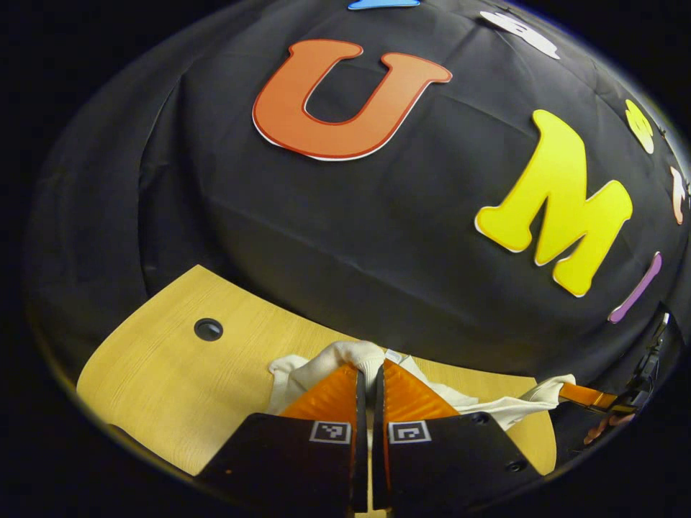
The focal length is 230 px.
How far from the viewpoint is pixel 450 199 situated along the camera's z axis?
30.1 cm

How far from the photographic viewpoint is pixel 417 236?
336 millimetres

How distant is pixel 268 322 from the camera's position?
0.42m

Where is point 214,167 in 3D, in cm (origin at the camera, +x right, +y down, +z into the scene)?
(-24.6, -18.8, 34.2)

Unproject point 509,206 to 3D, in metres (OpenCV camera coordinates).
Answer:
(0.247, -0.095, 0.277)

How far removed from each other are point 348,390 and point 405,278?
0.29 metres

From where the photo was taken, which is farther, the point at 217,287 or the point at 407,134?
the point at 217,287

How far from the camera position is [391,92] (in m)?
0.26

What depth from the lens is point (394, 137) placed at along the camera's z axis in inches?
11.23

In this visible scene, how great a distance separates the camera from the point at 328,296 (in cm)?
41.8

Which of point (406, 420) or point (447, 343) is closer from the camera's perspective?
point (406, 420)

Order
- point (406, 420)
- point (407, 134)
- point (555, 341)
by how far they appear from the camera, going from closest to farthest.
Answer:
point (406, 420), point (407, 134), point (555, 341)

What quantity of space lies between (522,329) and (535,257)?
193 mm

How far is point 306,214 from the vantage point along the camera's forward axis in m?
0.35

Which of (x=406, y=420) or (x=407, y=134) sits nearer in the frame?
(x=406, y=420)

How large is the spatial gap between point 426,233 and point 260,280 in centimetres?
32.8

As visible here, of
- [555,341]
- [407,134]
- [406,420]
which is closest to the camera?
[406,420]

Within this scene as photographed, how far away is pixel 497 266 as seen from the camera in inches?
12.72

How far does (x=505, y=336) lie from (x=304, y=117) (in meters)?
0.61

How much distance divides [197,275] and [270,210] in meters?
0.26

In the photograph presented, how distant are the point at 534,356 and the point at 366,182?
63.0cm

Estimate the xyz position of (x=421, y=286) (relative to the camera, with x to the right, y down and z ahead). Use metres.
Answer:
(0.127, 0.053, 0.369)

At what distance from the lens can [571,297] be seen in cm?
29.8
